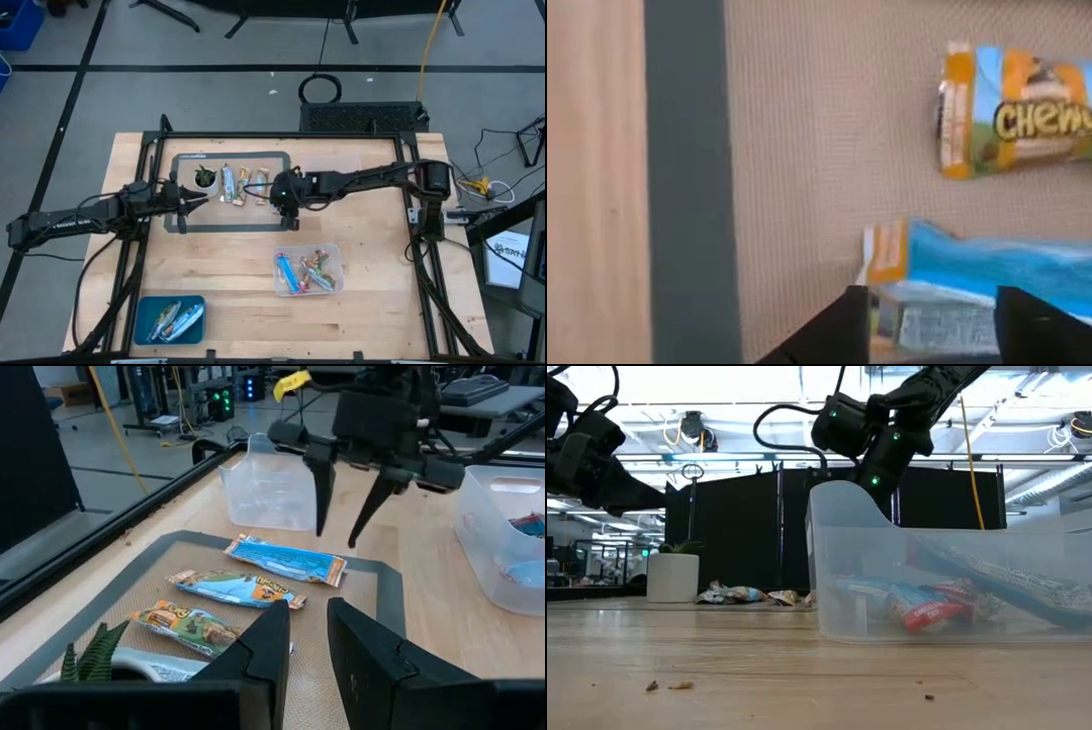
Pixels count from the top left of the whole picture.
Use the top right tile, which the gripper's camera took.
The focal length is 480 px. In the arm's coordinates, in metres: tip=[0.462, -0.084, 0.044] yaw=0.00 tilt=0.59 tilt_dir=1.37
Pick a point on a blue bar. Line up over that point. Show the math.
Blue bar: at (1070, 279)
Going straight down, the gripper lands at: (914, 310)
Gap right in the picture ≈ 0.049 m
Gap up in the picture ≈ 0.010 m
Picture right, in the arm's axes = (cos(yaw), sin(yaw)) = (cos(0.00), sin(0.00)) = (1.000, 0.000)
Picture up, in the arm's axes = (-sin(yaw), cos(yaw)) = (0.000, 1.000)
Move = gap right × picture right + gap up × picture up = 0.049 × (1.000, 0.000) + 0.010 × (0.000, 1.000) = (0.049, 0.010) m
Goal = tip + move = (0.462, -0.084) + (0.049, 0.010) = (0.511, -0.074) m
Distance to move = √(0.049² + 0.010²) = 0.050 m
Already lined up (within 0.02 m)? 0.050 ≥ 0.02, so no
